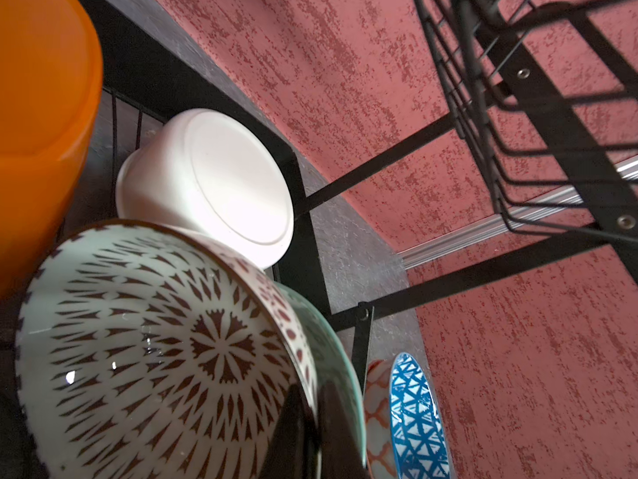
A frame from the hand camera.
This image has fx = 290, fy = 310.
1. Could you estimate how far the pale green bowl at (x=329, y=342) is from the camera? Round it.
around 12 cm
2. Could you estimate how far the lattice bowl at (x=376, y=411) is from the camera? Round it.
around 20 cm
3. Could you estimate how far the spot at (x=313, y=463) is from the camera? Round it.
around 7 cm
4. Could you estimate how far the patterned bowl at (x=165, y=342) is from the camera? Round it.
around 13 cm
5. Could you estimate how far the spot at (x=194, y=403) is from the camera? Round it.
around 13 cm
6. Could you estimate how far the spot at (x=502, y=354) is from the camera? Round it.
around 61 cm
